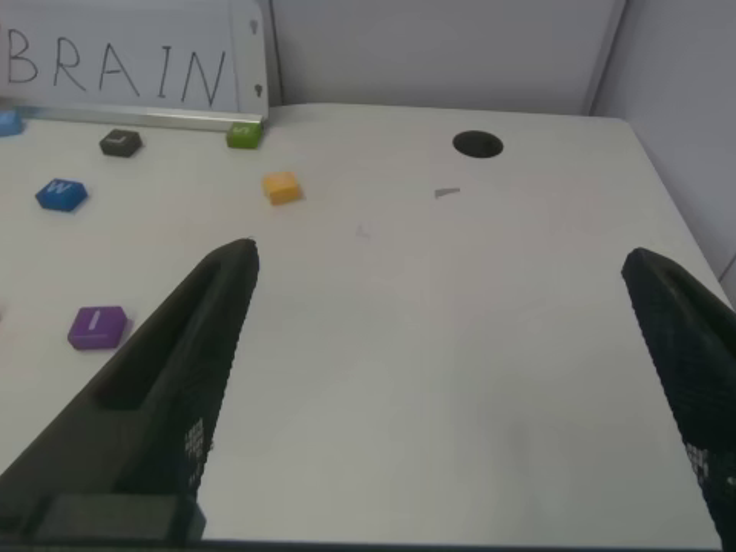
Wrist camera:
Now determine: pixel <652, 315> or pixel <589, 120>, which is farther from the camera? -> Pixel <589, 120>
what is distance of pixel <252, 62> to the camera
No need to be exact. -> ~0.57 m
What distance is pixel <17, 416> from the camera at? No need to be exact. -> ~0.34 m
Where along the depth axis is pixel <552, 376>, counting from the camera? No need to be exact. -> ~0.36 m
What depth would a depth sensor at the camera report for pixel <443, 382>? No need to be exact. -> ~0.35 m
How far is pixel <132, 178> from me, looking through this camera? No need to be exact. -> ~0.53 m
